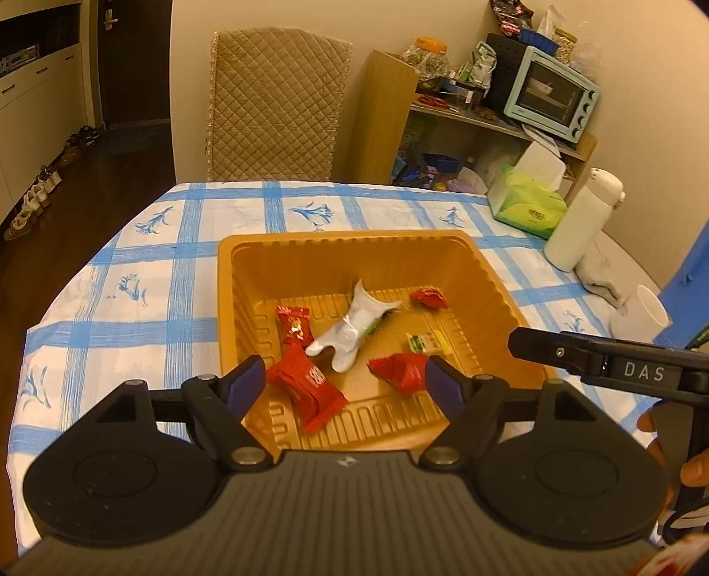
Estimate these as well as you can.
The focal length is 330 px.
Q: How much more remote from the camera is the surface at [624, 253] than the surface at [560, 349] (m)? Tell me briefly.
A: Roughly 0.481 m farther from the camera.
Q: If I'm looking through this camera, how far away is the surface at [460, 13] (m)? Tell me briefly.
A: Somewhere near 0.903 m.
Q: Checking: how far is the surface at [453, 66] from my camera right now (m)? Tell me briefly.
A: Roughly 1.073 m from the viewpoint.
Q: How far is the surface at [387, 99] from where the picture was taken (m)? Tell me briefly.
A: Looks like 0.934 m.
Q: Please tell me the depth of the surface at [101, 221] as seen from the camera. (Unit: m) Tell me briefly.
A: Somewhere near 1.420 m.
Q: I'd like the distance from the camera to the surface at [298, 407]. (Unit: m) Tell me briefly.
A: Somewhere near 0.253 m.
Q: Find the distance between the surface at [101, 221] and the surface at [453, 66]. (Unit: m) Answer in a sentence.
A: It comes to 1.878 m.
